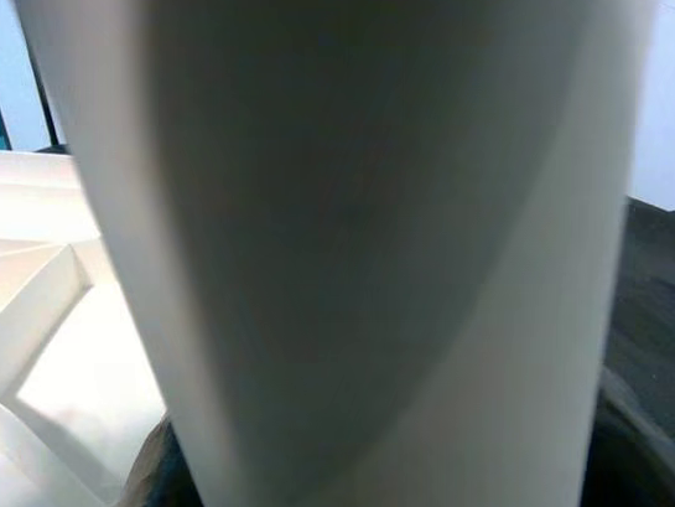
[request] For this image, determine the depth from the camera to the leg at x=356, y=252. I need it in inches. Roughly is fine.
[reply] about 2 inches
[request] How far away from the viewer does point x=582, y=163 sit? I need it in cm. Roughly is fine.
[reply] about 5 centimeters
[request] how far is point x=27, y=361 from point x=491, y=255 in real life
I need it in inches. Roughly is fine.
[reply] about 9 inches
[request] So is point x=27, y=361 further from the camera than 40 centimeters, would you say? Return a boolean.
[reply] false
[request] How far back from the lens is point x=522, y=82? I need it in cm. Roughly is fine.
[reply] about 4 centimeters
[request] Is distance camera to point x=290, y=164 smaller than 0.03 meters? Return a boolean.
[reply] false
